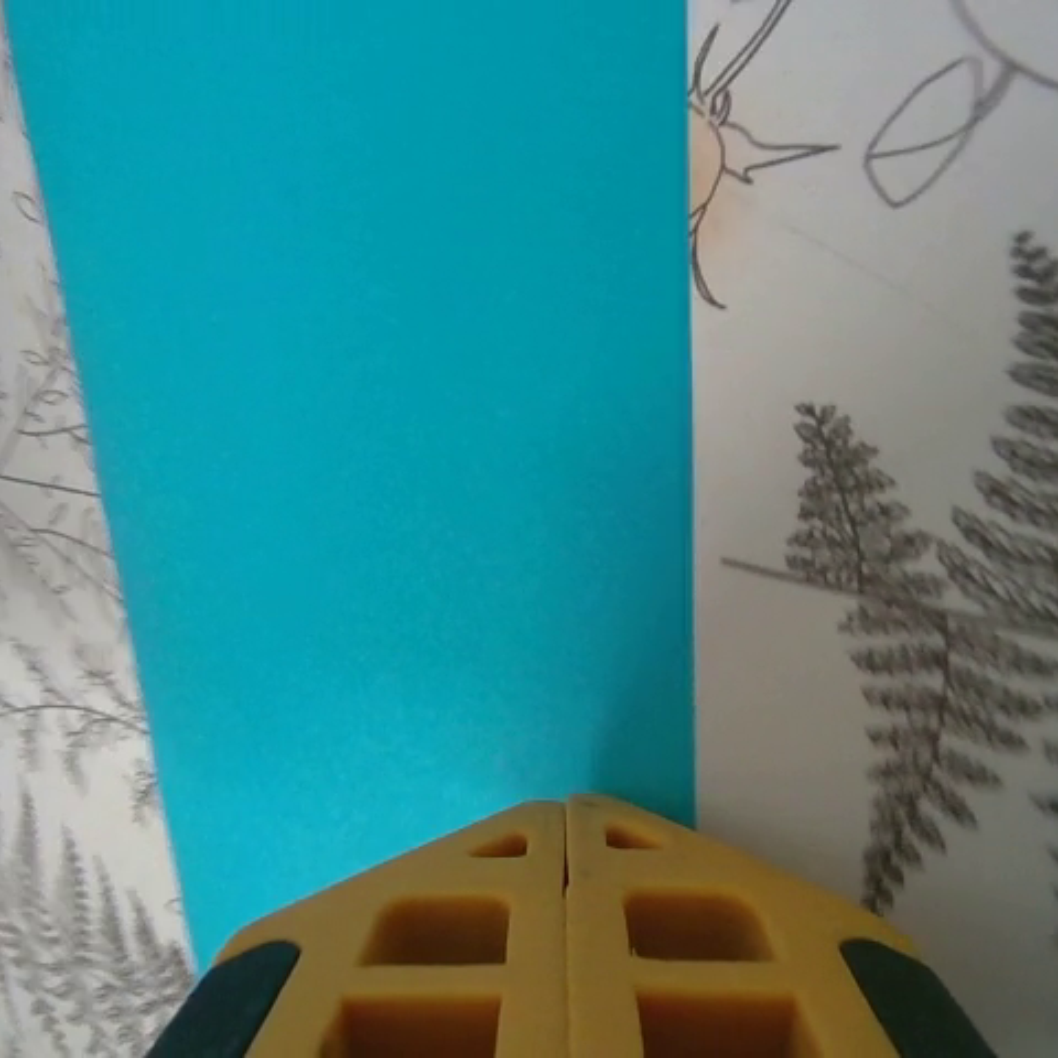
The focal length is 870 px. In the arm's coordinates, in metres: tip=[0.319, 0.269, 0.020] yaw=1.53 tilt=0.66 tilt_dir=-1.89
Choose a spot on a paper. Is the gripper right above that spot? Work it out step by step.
Paper: pixel (384, 441)
Spot straight below the gripper: (593, 821)
Error right in the image ≈ -0.027 m
Error up in the image ≈ 0.041 m
Image right, in the arm's axes = (cos(yaw), sin(yaw)) = (cos(1.53), sin(1.53)) = (0.041, 0.999)
Image up, in the arm's axes = (-sin(yaw), cos(yaw)) = (-0.999, 0.041)
Move = error right × image right + error up × image up = -0.027 × (0.041, 0.999) + 0.041 × (-0.999, 0.041) = (-0.042, -0.025) m
New position = tip + move = (0.319, 0.269) + (-0.042, -0.025) = (0.277, 0.244) m
Length of the move = √((-0.042)² + (-0.025)²) = 0.049 m
Lined up (within 0.02 m)? 0.049 ≥ 0.02, so no
